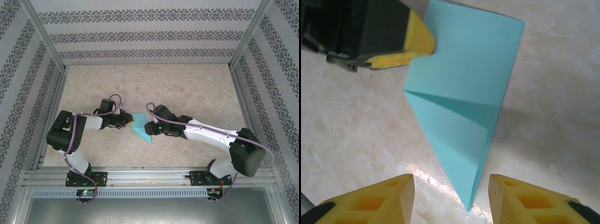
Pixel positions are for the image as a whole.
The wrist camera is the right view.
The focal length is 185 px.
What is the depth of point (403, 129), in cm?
21.7
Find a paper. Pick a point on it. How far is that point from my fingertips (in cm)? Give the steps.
Where the fingertips would meet: at (451, 183), depth ~ 9.3 cm
Paper: at (465, 74), depth ~ 18.9 cm
Forward = object depth - fingertip depth = 18.9 - 9.3 = 9.6 cm
Right of the fingertips ~ 1.4 cm
Down from the fingertips ~ -7.6 cm
Straight-line distance = sqrt(forward**2 + right**2 + down**2) = sqrt(9.6**2 + 1.4**2 + (-7.6)**2) = 12.3 cm
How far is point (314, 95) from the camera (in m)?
0.275
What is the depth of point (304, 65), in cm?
29.0
